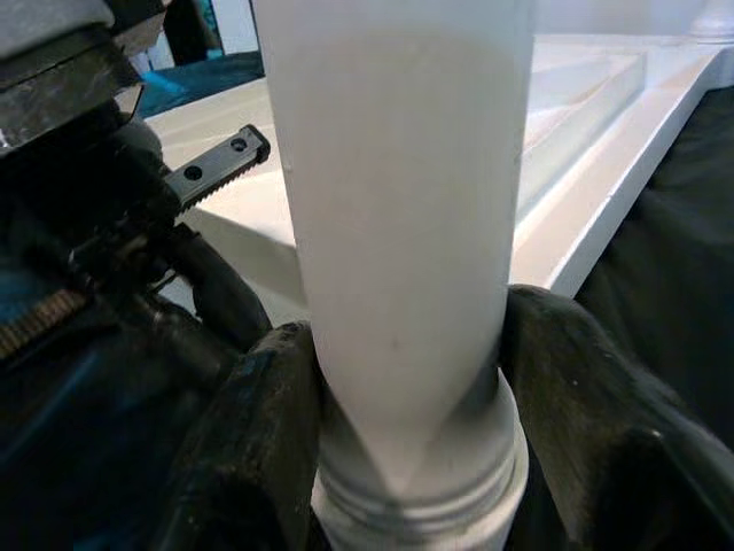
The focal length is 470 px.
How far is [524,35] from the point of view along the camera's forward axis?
0.061 metres

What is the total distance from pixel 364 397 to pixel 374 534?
29 millimetres

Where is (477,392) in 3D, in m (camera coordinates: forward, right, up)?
(0.080, 0.019, -0.021)

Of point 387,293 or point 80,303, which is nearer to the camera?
point 387,293

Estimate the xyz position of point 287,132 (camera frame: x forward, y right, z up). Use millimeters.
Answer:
(67, -12, 20)

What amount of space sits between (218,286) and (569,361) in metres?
0.103

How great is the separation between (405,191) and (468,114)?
0.013m

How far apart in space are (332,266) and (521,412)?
44 millimetres

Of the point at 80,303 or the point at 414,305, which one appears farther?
the point at 80,303

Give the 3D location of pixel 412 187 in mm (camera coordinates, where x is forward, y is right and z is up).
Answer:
(62, 6, 11)

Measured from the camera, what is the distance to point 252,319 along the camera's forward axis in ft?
0.471

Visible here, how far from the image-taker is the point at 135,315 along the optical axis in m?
0.125

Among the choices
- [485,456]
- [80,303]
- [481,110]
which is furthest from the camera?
[80,303]

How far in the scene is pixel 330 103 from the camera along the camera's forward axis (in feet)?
0.198

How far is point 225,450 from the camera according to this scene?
5.8cm

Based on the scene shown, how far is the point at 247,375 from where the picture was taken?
73 mm

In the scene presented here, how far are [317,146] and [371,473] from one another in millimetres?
59

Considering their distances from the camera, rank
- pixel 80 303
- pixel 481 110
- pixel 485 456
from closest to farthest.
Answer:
pixel 481 110 < pixel 485 456 < pixel 80 303

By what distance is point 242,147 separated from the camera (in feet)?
0.480

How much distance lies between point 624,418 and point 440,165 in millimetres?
39

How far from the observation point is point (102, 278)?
123mm

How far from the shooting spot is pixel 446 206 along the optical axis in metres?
0.064

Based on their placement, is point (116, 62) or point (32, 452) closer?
point (116, 62)
